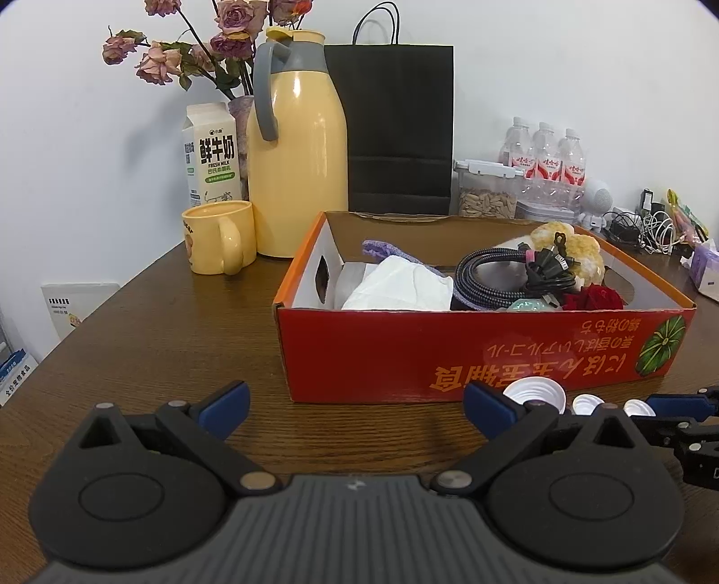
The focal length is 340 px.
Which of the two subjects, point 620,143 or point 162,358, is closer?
point 162,358

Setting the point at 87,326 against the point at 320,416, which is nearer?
the point at 320,416

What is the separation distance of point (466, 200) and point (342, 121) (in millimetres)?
243

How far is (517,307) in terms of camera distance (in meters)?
0.20

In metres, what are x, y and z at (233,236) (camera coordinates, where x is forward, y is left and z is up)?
(0.347, 0.137, 0.070)

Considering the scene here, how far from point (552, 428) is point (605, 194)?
713 mm

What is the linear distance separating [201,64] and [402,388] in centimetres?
60.7

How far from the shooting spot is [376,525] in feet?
0.15

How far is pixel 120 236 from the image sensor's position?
69.0 cm

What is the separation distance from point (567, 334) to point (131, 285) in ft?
1.55

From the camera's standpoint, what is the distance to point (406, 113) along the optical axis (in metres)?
0.47

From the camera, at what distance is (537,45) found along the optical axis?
46.6 cm

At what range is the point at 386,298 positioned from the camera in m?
0.23

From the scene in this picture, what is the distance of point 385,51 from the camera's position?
432 mm

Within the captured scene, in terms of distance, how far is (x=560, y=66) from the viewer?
482mm

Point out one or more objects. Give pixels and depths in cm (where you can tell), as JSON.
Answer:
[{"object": "caps", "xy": [537, 394]}, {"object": "yellow thermos", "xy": [297, 148], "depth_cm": 37.4}, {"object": "red cardboard box", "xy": [450, 355], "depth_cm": 18.1}]

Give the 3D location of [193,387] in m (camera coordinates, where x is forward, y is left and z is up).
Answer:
(0.216, 0.118, -0.063)

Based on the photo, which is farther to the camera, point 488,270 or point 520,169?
point 520,169
